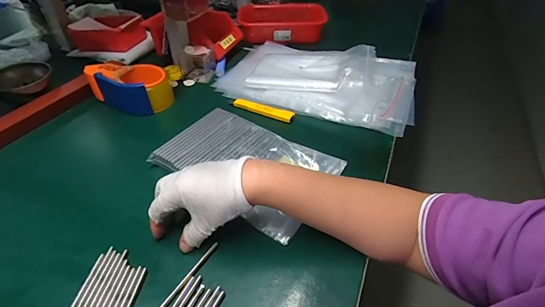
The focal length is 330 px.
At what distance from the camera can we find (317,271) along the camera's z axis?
34.5 cm

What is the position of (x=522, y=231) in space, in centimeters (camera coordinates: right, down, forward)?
(19.4, 6.1, 25.3)

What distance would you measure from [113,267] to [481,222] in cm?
36.6

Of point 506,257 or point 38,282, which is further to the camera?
point 38,282

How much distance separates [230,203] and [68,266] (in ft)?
0.65

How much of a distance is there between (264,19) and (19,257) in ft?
2.49

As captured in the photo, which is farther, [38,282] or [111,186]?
[111,186]

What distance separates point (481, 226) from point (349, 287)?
0.448 feet

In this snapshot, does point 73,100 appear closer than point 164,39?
Yes

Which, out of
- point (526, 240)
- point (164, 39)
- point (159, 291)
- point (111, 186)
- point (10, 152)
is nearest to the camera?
point (526, 240)

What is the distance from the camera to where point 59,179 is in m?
0.46

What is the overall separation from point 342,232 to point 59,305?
0.973 ft

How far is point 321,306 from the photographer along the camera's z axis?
0.32 m

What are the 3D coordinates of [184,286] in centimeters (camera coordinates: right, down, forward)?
(-9.1, 13.7, 33.7)

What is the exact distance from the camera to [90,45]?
2.388 feet

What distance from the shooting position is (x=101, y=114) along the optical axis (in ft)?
1.91

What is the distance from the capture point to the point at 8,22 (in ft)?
4.89

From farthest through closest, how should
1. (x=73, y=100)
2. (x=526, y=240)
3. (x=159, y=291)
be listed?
(x=73, y=100), (x=159, y=291), (x=526, y=240)

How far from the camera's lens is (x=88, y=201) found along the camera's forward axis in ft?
1.40

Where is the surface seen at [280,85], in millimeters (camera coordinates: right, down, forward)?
(16, -126, 604)

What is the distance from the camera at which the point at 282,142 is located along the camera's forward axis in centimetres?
48.9

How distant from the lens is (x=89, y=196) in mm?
434

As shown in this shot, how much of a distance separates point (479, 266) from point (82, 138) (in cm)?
56.3
